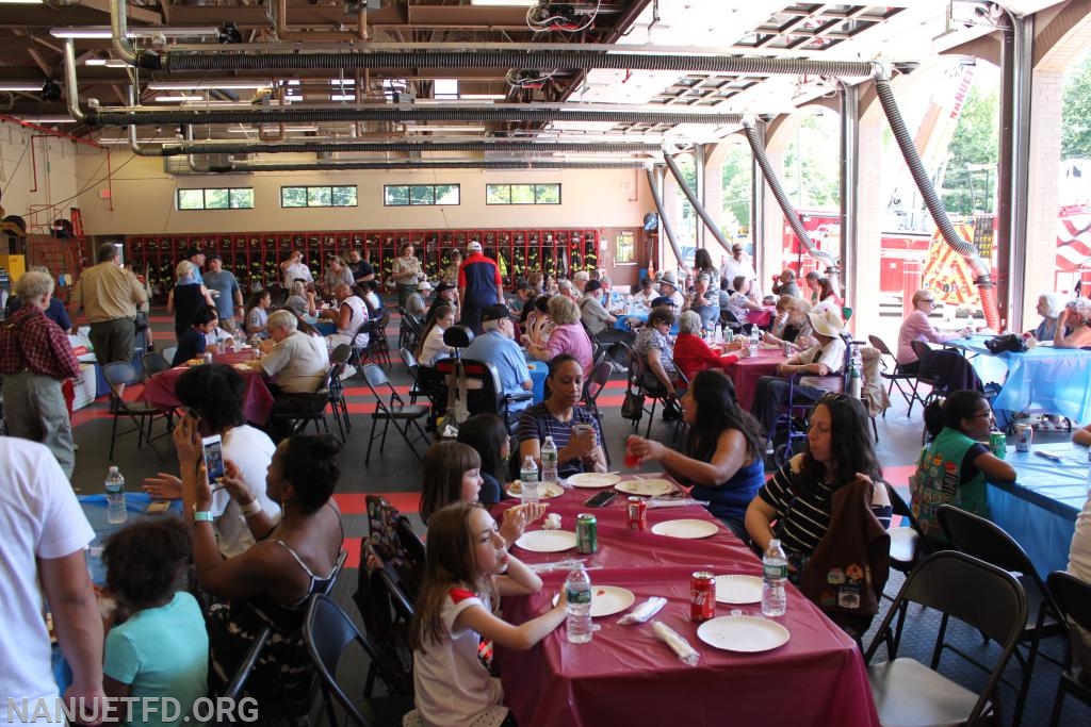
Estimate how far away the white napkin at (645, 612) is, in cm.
258.6
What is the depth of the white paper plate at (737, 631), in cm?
243.5
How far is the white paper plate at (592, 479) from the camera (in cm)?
411.7
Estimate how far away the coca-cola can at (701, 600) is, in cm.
255.1
